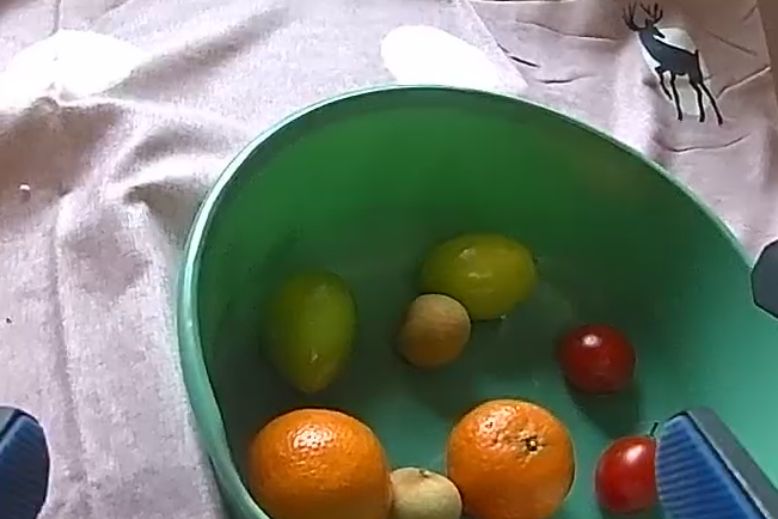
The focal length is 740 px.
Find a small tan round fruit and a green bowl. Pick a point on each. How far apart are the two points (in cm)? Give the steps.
Small tan round fruit: pixel (434, 329), depth ≈ 26.6 cm
Green bowl: pixel (361, 183), depth ≈ 27.7 cm
Difference across the image ≈ 6.0 cm
Depth difference = 27.7 - 26.6 = 1.1 cm
Distance = sqrt(difference across the image^2 + depth difference^2) = sqrt(6.0^2 + 1.1^2) = 6.1 cm
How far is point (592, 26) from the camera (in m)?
0.491
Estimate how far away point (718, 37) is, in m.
0.509
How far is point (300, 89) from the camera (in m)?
0.369
